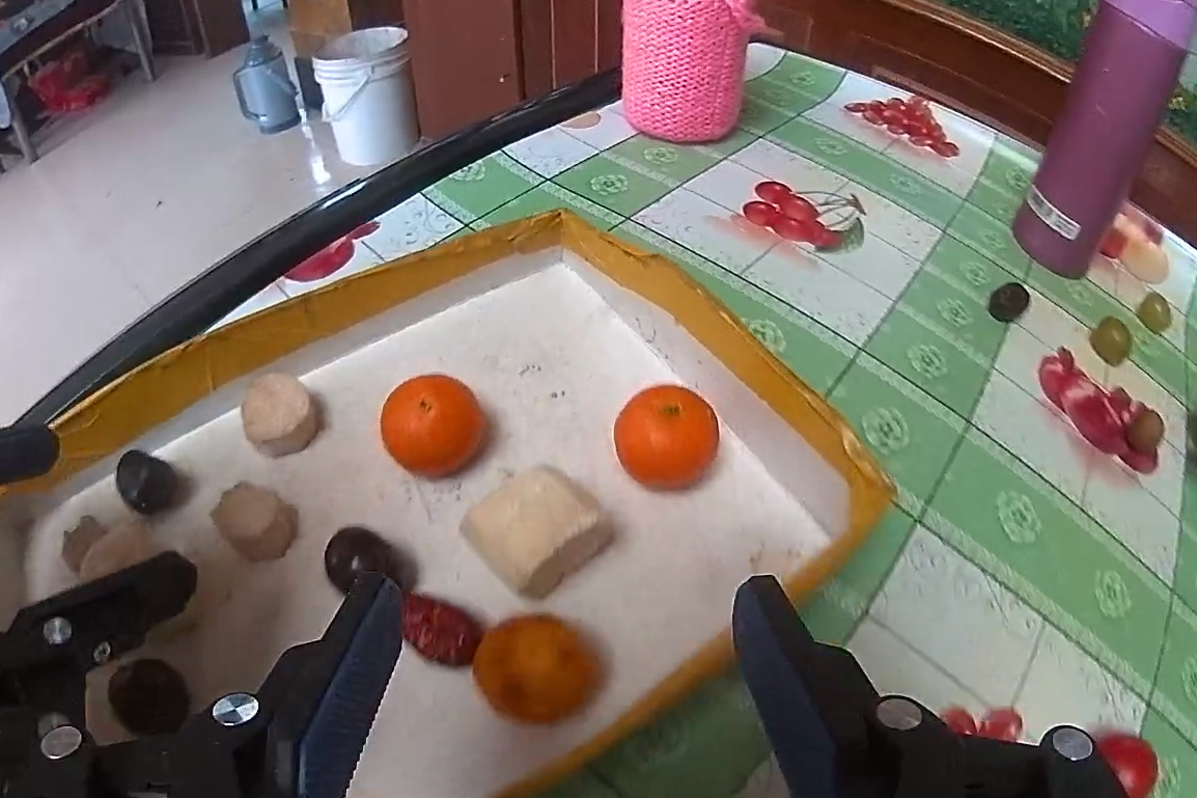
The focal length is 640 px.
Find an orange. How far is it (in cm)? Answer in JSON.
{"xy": [429, 416], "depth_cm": 20.5}
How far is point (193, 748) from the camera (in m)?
0.07
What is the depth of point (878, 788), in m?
0.06
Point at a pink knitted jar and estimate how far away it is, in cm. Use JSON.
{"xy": [683, 42], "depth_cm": 31.3}
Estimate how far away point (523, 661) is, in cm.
15.8
